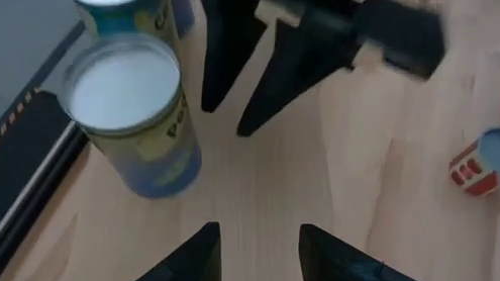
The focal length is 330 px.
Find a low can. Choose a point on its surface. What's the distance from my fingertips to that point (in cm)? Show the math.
Where the fingertips would meet: pixel (266, 242), depth ~ 11.0 cm
Low can: pixel (111, 16), depth ~ 21.3 cm
Forward = object depth - fingertip depth = 21.3 - 11.0 = 10.3 cm
Right of the fingertips ~ -9.2 cm
Down from the fingertips ~ -13.0 cm
Total distance = sqrt(forward**2 + right**2 + down**2) = sqrt(10.3**2 + (-9.2)**2 + (-13.0)**2) = 19.0 cm
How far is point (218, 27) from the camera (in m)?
0.200
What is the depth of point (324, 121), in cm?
45.6
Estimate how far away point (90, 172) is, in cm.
26.6
